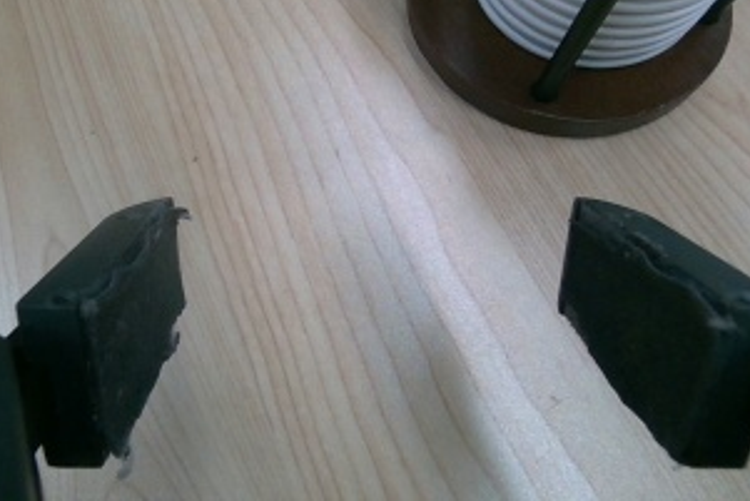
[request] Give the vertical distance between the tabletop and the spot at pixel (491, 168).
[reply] Measured up from the tabletop, the spot at pixel (491, 168) is at 0.0cm.
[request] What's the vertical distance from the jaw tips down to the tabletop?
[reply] The tool tip's height over the tabletop is 5.2cm.
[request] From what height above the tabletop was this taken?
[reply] The lens's height over the tabletop is 16.0cm.
